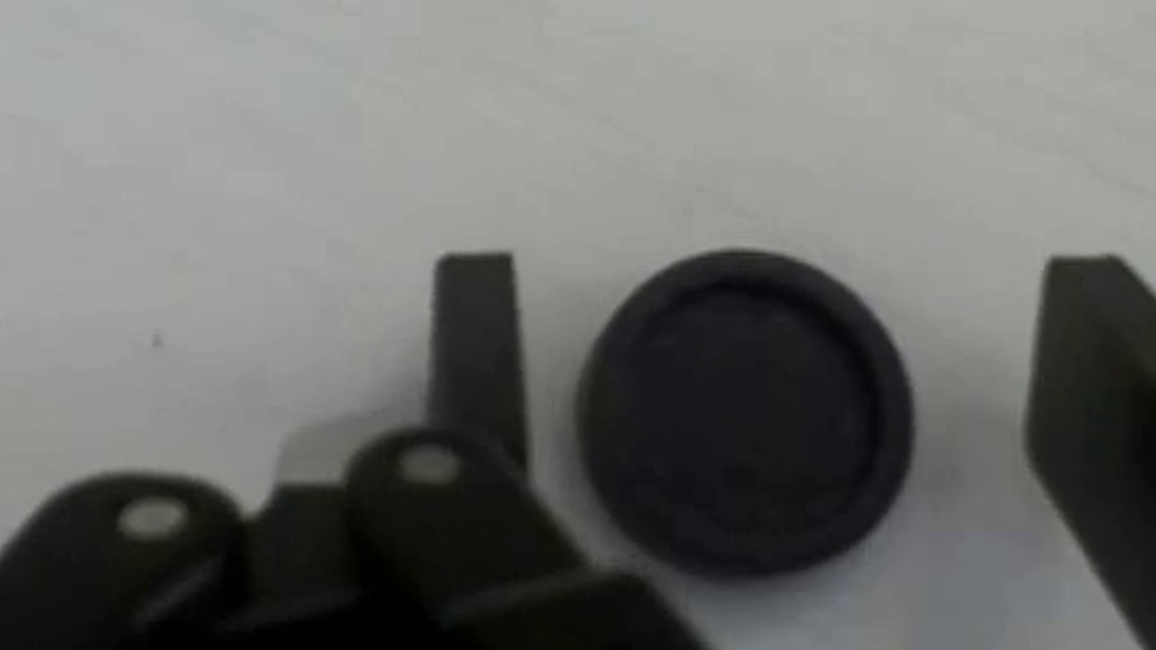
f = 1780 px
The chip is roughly three centimetres across.
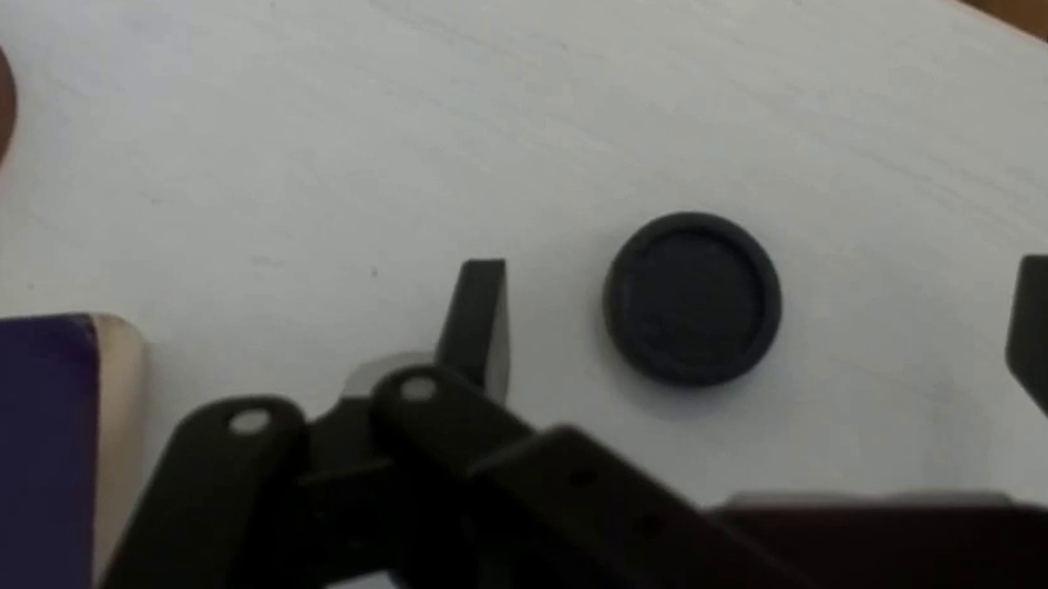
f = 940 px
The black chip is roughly three centimetres across.
